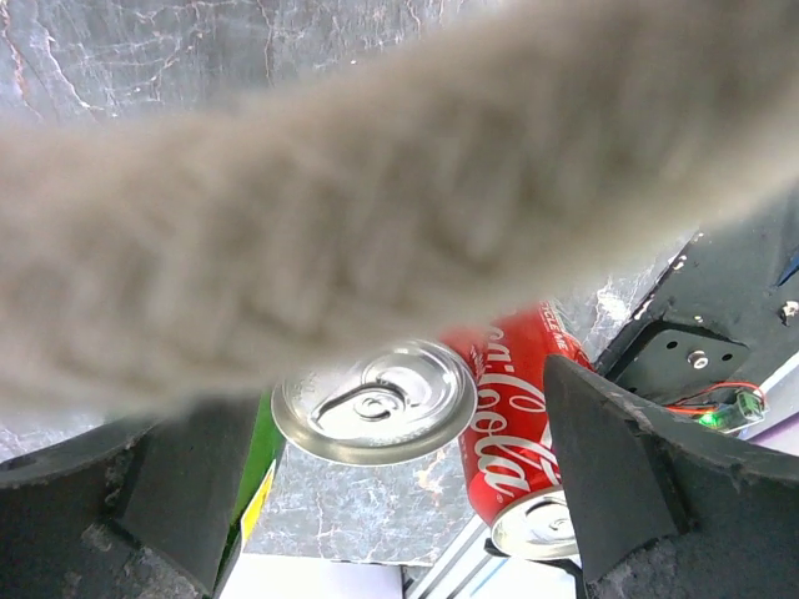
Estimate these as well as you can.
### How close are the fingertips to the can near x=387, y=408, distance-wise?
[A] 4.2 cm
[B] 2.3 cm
B

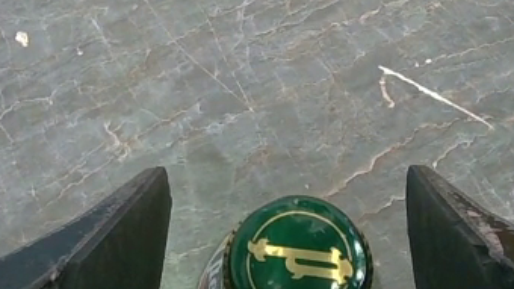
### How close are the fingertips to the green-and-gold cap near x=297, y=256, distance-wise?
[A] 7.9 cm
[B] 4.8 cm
B

